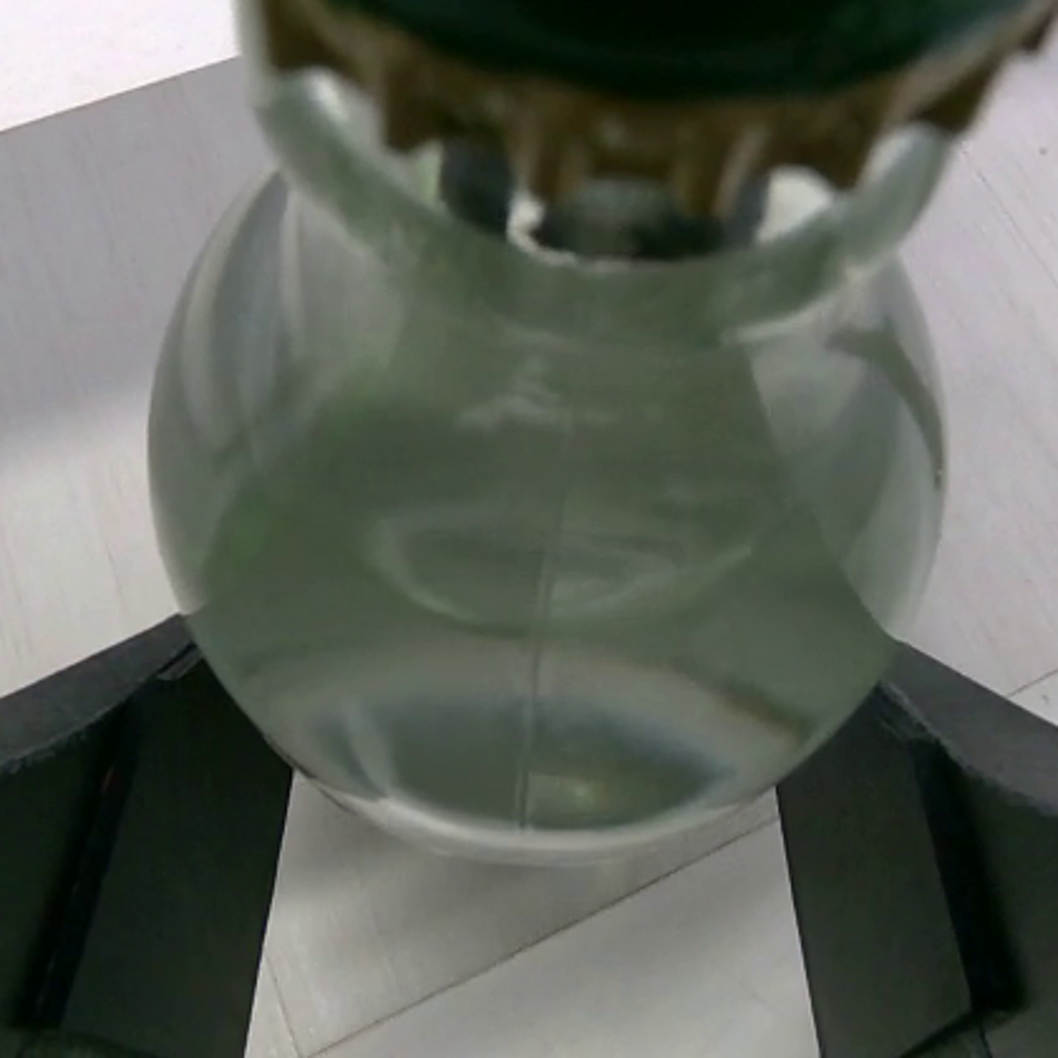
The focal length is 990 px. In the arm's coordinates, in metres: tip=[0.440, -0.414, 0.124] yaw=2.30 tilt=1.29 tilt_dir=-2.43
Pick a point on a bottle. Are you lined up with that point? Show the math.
Bottle: pixel (547, 434)
Where the gripper would land, going straight down: (538, 632)
Offset right in the image ≈ -0.002 m
Offset up in the image ≈ -0.014 m (measured parallel to the ground, though from here the point appears above the landing spot)
Image right, in the arm's axes = (cos(yaw), sin(yaw)) = (cos(2.30), sin(2.30)) = (-0.666, 0.746)
Image up, in the arm's axes = (-sin(yaw), cos(yaw)) = (-0.746, -0.666)
Move = offset right * image right + offset up * image up = -0.002 * (-0.666, 0.746) + (-0.014) * (-0.746, -0.666) = (0.012, 0.008) m
Target = tip + move = (0.440, -0.414) + (0.012, 0.008) = (0.452, -0.406) m
Distance to move = sqrt(0.012^2 + 0.008^2) = 0.014 m
Lined up (within 0.02 m)? 0.014 < 0.02, so yes
